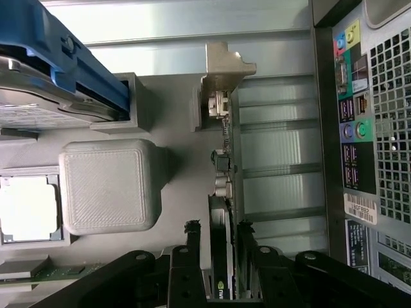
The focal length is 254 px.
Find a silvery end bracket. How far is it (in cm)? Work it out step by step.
Pixel: (223, 71)
Opposite edges: (206, 72), (253, 74)
Apparent span = √((253 - 206)² + (74 - 72)²) = 47 px
Physical span ≈ 1.9 cm
Distance = focal length × physical span / apparent span = 254 × 1.9 / 47 = 10.3 cm
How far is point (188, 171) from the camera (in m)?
0.215
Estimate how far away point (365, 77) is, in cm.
17.2
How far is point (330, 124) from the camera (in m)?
0.207
